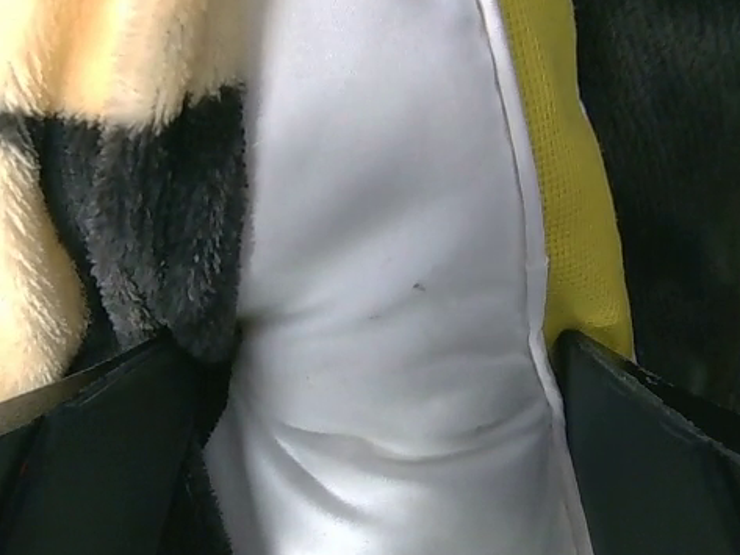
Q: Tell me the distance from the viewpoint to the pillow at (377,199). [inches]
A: 4.4 in
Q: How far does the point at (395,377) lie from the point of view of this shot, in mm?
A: 121 mm
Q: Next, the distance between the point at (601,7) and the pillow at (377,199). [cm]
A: 6.7 cm
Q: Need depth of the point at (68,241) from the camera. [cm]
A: 12.4 cm
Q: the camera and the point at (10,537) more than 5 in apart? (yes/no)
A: no
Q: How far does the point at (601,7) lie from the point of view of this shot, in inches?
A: 5.0 in
